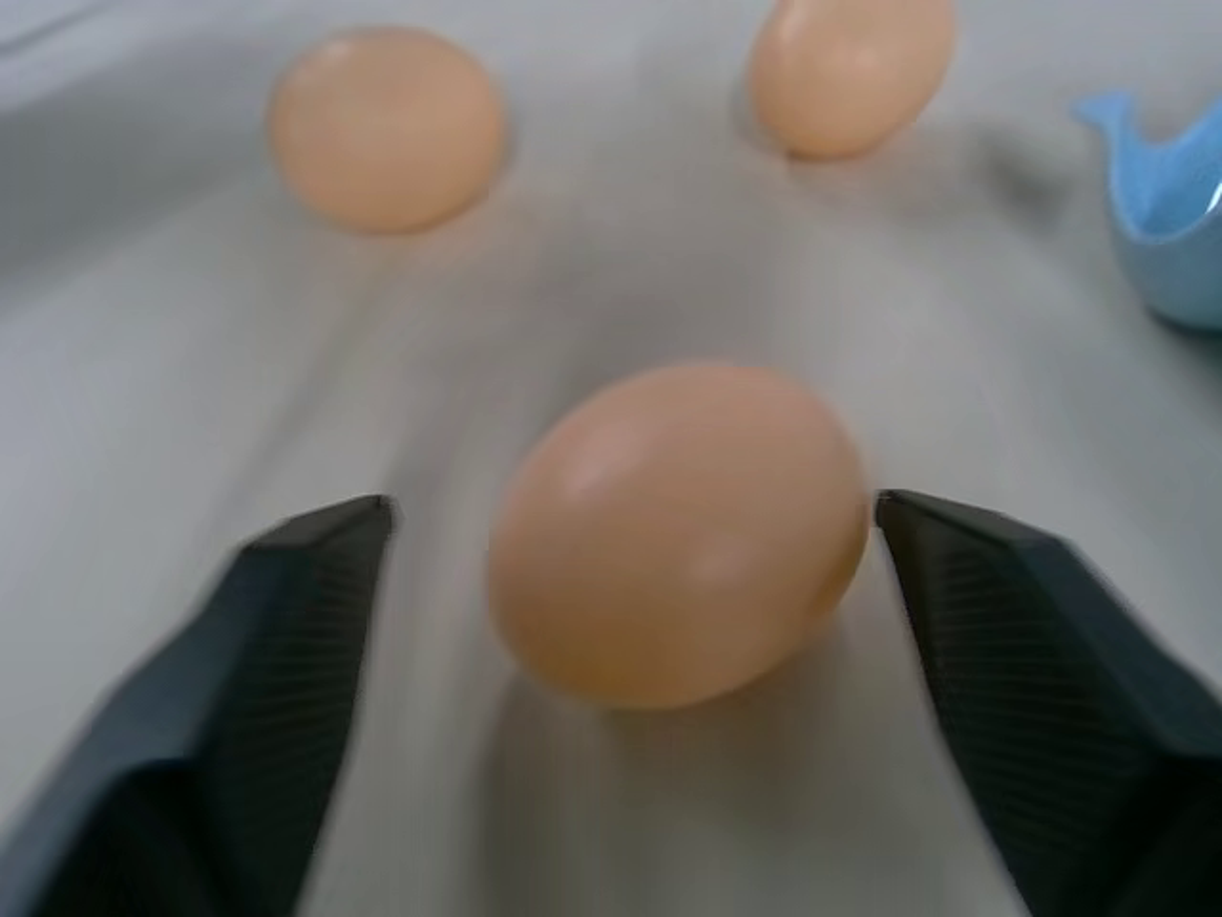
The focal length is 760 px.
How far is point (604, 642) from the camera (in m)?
0.081
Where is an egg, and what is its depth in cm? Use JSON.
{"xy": [680, 526], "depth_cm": 8.0}
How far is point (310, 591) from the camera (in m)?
0.074
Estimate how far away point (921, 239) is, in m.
0.152
